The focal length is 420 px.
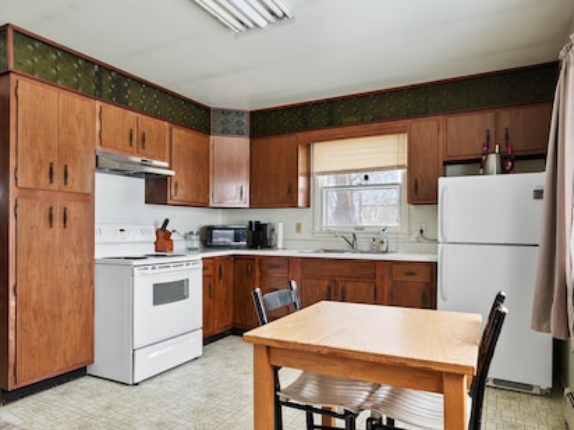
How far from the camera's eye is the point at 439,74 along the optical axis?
143 inches

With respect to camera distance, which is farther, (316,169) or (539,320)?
(316,169)

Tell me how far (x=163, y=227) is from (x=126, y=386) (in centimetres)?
162

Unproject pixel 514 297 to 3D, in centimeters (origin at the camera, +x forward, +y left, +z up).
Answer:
(295, -161, -59)

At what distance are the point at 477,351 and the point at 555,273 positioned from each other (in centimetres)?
135

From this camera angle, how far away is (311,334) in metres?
1.56

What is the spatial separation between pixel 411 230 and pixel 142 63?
2.84m

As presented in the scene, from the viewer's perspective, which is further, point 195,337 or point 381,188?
point 381,188

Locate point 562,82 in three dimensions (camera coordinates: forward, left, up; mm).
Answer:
(2429, -1564, 749)

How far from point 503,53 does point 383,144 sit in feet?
4.40

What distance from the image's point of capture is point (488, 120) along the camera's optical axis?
3.58m

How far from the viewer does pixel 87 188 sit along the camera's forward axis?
127 inches

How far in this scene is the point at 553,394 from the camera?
2.86 meters

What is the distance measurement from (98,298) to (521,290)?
3.14 m

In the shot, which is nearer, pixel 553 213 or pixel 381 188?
pixel 553 213

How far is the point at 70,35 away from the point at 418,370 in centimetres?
300

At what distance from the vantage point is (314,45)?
10.0 feet

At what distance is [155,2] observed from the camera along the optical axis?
2.46 metres

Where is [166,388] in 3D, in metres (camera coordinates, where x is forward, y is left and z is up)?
(2.97, 0.87, -1.26)

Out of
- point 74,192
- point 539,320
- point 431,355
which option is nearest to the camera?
point 431,355

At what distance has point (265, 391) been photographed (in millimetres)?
1541

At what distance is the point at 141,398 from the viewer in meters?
2.79

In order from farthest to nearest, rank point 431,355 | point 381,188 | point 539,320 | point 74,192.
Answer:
point 381,188 → point 74,192 → point 539,320 → point 431,355
